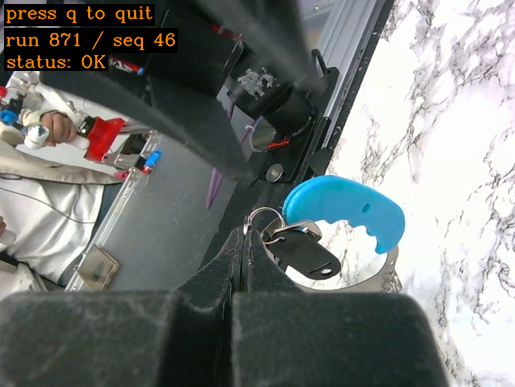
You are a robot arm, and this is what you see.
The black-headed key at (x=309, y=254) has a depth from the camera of 0.159 m.
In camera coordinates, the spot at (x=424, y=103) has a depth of 0.359 m.
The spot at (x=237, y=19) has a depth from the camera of 0.123 m.
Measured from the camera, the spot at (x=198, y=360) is 0.051 m away.
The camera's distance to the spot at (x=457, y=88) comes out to 0.340 m.
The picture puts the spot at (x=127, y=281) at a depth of 0.595 m.
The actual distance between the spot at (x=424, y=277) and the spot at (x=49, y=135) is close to 1.010 m.
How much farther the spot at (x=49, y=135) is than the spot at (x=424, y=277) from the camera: 0.626 m.
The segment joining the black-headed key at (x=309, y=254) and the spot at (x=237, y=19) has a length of 0.110 m.
